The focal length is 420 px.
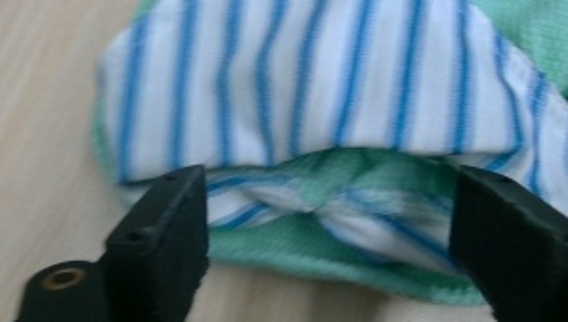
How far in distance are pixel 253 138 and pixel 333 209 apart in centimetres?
3.3

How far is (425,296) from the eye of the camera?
4.85 inches

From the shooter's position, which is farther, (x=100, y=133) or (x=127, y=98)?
(x=100, y=133)

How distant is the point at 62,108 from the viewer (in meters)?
0.146

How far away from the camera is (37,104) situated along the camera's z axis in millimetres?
146

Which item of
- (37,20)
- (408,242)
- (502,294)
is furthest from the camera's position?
(37,20)

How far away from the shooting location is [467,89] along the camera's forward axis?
0.307ft

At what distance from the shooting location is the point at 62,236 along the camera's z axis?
5.25 inches

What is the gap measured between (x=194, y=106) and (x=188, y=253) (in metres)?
0.038

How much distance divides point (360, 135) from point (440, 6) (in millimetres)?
37

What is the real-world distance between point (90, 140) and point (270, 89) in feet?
0.253

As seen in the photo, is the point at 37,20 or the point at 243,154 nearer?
the point at 243,154

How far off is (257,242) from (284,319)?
0.083 feet

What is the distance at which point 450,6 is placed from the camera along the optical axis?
9.8 centimetres

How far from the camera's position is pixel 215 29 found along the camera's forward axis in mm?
106

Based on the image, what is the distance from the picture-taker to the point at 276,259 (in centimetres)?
12.5

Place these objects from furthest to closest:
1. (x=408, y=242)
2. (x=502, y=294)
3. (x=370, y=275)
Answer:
1. (x=370, y=275)
2. (x=408, y=242)
3. (x=502, y=294)

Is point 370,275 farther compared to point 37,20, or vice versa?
point 37,20

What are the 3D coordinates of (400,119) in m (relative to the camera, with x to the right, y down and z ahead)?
(0.026, -0.009, 0.093)

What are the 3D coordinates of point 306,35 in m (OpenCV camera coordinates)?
(0.005, -0.029, 0.098)

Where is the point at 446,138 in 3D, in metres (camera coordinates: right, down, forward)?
(0.037, -0.005, 0.092)

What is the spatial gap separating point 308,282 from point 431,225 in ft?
0.158

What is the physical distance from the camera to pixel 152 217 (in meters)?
0.073
